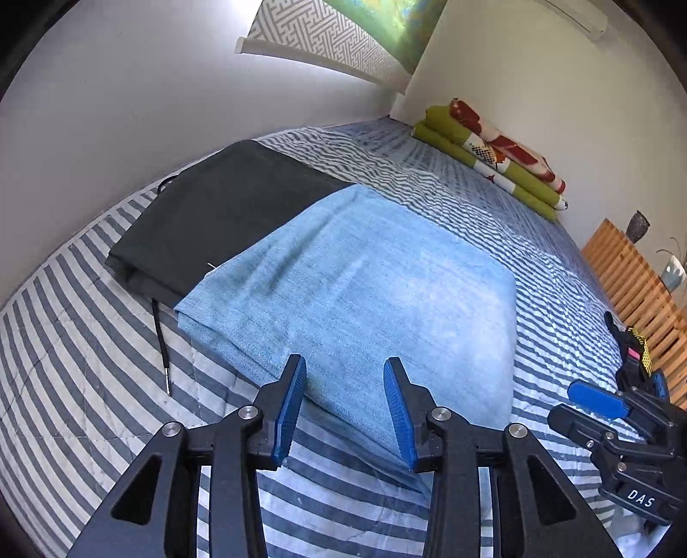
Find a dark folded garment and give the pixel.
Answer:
[223,206]

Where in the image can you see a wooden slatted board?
[635, 274]

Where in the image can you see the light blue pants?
(365, 274)

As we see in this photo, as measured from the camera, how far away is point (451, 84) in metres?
1.218

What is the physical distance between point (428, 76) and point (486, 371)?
1.860 meters

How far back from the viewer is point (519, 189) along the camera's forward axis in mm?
1138

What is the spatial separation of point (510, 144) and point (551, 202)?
1.352 feet

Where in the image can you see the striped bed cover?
[86,343]

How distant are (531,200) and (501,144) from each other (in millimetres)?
352

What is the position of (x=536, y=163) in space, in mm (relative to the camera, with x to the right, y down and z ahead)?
(1073, -692, 1042)

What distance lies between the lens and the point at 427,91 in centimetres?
133.2

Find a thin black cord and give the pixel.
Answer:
[161,343]

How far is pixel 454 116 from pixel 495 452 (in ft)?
5.048

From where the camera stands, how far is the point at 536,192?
1.106 meters

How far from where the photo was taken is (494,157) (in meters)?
1.116

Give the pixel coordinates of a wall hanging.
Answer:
(335, 38)

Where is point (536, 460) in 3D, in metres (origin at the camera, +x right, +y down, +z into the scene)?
(0.056, 0.050, 0.048)

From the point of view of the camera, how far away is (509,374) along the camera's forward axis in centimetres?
22.8

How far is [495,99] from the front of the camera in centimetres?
113.6

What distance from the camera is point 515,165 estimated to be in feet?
3.584
